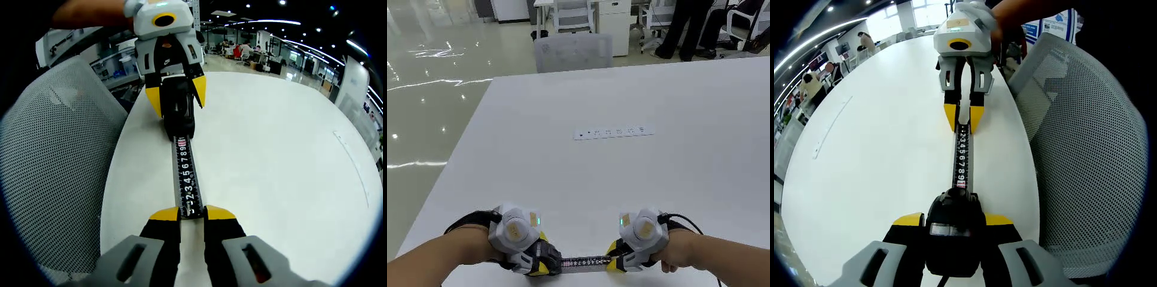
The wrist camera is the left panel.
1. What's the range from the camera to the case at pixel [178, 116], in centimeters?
17.0 centimeters
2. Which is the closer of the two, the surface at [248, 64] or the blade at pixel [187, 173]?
the blade at pixel [187, 173]
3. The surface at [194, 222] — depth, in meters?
0.117 meters
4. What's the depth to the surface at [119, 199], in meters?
0.134 meters
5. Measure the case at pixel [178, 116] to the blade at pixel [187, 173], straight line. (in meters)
0.078 meters
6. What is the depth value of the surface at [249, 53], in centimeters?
346.2 centimeters
